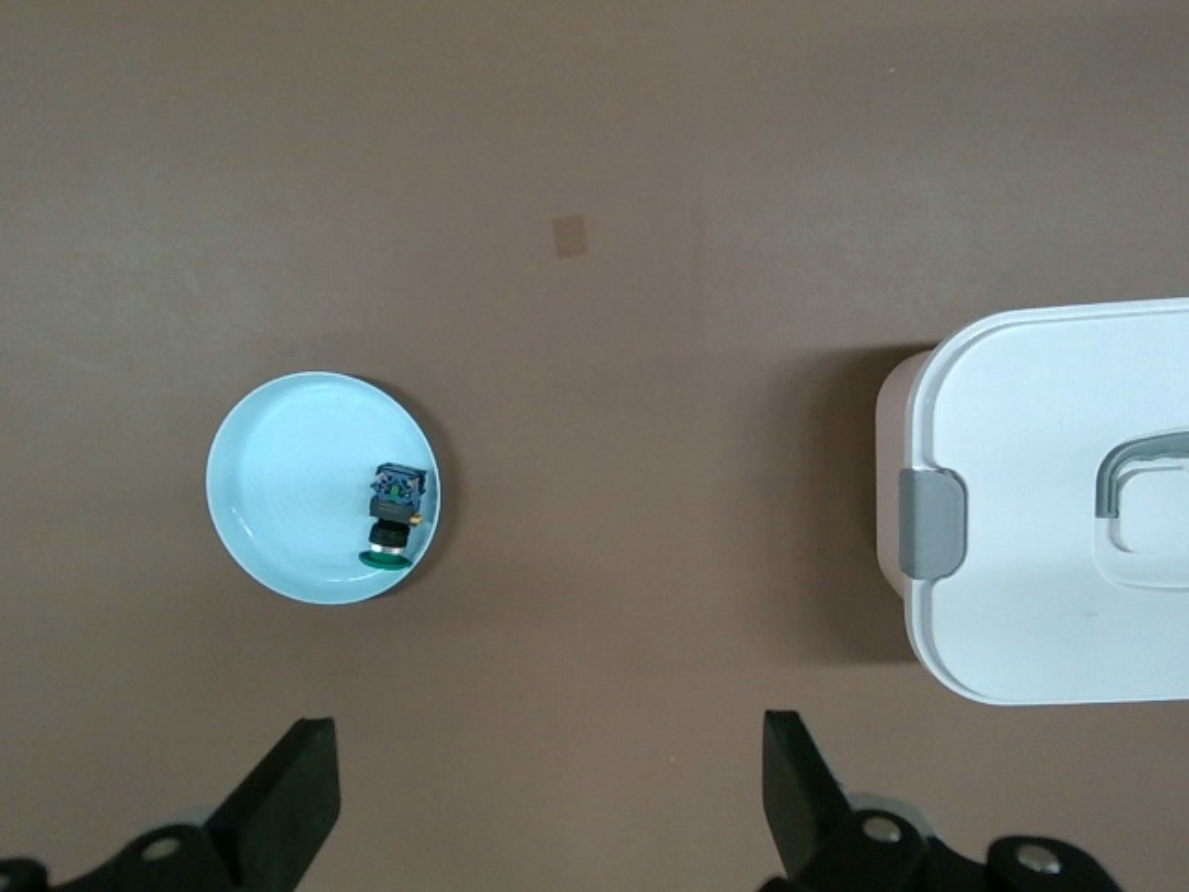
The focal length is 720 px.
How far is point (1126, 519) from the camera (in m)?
0.418
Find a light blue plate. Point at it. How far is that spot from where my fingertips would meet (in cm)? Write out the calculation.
Where the fingertips would meet: pixel (555, 726), depth ~ 16.4 cm
Light blue plate: pixel (300, 487), depth ~ 57.9 cm
Ahead = object depth - fingertip depth = 57.9 - 16.4 = 41.5 cm
Right of the fingertips ~ -23.2 cm
Down from the fingertips ~ -3.5 cm
Distance = sqrt(ahead**2 + right**2 + down**2) = sqrt(41.5**2 + (-23.2)**2 + (-3.5)**2) = 47.7 cm
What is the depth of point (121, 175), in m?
0.551
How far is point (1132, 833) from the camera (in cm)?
60.2
